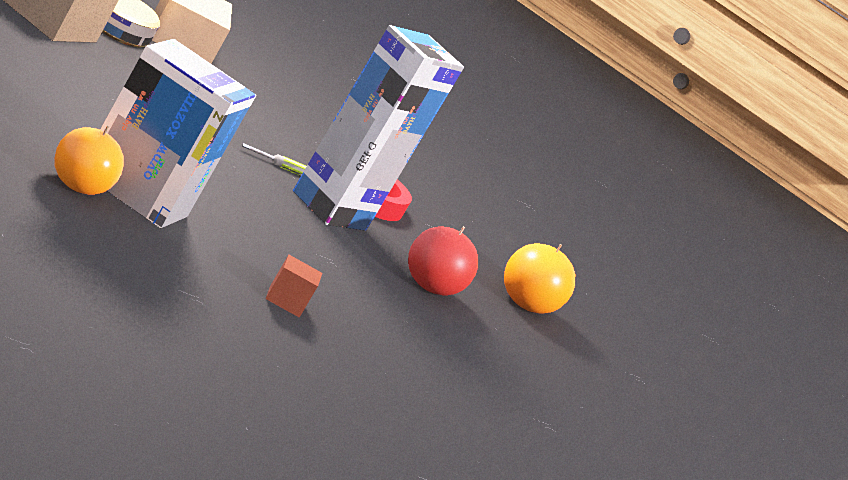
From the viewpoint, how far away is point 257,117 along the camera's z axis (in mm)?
2850

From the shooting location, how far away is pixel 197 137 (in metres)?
2.368

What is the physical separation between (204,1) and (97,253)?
0.734m

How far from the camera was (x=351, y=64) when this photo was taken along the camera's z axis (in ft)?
10.648

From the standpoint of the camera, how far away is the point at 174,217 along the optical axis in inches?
95.25

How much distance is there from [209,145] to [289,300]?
175 millimetres

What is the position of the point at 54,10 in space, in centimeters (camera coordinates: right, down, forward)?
(-42.1, -26.1, 270.1)

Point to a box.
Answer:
[194, 24]

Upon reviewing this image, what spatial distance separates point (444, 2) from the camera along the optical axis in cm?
381.5

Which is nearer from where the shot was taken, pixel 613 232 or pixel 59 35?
pixel 59 35

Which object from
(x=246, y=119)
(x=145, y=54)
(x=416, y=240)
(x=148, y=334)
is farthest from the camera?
(x=246, y=119)

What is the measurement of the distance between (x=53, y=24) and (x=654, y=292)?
2.860 feet

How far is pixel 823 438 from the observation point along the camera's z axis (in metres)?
2.928

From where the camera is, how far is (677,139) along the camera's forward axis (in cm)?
384.3

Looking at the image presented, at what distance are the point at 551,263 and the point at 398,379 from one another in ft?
1.300

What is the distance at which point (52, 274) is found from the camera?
2.174 meters

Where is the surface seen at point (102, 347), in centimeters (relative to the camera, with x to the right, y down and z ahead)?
(-28.5, 9.5, 209.9)

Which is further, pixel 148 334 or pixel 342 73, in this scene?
pixel 342 73
